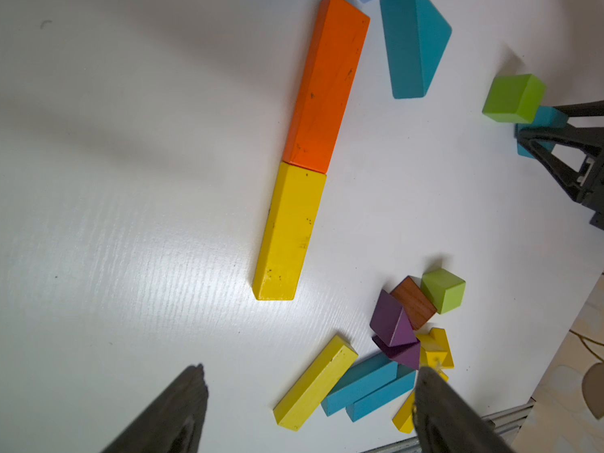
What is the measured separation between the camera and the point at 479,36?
0.214 m

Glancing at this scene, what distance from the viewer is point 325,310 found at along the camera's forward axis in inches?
9.35

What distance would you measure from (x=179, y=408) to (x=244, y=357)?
0.486 ft

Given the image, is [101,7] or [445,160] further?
[445,160]

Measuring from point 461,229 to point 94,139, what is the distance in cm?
31.2

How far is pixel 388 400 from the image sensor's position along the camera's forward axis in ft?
1.010

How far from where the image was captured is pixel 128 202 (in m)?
0.151

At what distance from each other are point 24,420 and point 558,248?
24.13 inches

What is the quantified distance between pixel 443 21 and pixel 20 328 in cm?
29.1

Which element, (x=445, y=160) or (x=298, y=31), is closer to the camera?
(x=298, y=31)

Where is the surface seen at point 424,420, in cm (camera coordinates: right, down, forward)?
(4.0, 5.9, 8.6)

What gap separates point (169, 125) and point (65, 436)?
19.8 cm

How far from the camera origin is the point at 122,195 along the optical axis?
149 mm

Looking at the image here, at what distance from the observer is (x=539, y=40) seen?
244 millimetres

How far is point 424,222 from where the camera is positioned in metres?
0.256

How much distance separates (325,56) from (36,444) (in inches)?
11.09

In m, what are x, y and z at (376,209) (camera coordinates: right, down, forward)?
(0.063, -0.014, 0.226)

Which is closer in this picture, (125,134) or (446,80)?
(125,134)

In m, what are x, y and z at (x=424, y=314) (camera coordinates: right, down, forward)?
(0.121, 0.081, 0.261)

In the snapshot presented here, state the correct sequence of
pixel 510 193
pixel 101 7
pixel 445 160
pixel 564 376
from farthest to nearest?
pixel 564 376
pixel 510 193
pixel 445 160
pixel 101 7

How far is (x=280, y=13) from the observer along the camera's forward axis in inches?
5.99

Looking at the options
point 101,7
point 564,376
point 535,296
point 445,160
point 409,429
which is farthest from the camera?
point 564,376

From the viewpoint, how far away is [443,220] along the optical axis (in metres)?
0.267
